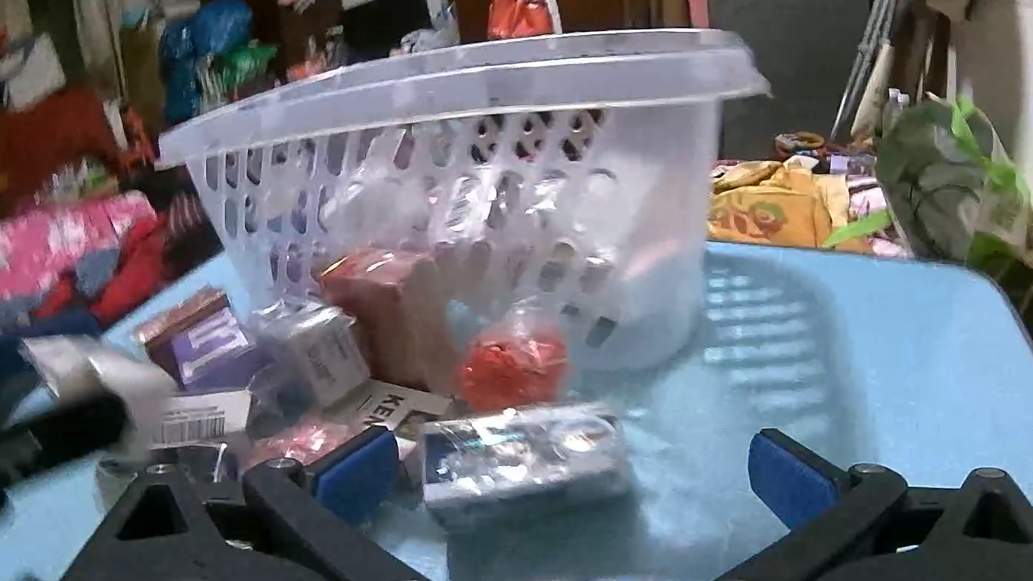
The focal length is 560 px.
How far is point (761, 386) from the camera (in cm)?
21.7
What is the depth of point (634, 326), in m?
0.223
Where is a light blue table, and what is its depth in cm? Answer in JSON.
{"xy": [879, 340], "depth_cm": 23.3}
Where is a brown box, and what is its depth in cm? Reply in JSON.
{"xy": [389, 296], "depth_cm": 19.6}
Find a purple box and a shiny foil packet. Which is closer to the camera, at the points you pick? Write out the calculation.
Purple box: pixel (200, 348), depth ≈ 20.8 cm
Shiny foil packet: pixel (523, 463), depth ≈ 15.6 cm
Depths: 15.6 < 20.8
Closer: shiny foil packet
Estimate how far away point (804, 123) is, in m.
2.341
